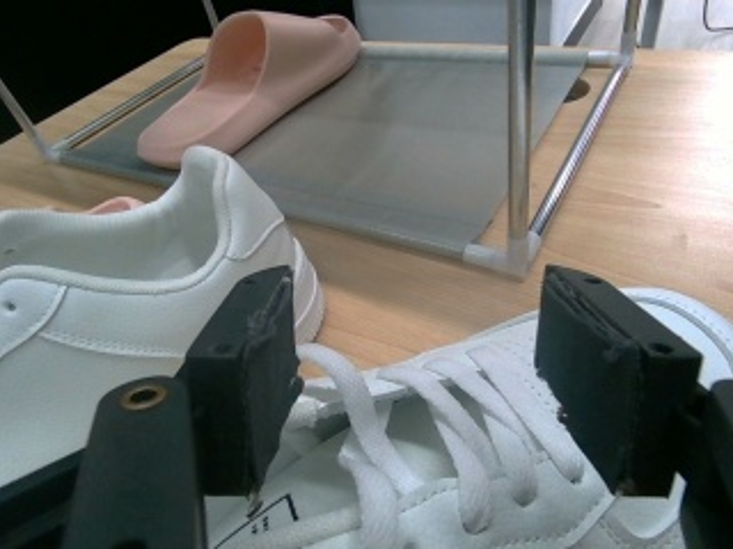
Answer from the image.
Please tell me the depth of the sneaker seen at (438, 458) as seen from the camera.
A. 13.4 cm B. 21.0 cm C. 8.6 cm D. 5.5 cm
A
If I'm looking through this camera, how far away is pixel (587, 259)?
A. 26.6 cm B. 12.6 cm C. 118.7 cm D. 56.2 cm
A
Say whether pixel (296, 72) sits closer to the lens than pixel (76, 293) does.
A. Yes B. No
B
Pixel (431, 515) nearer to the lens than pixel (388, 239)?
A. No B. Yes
B
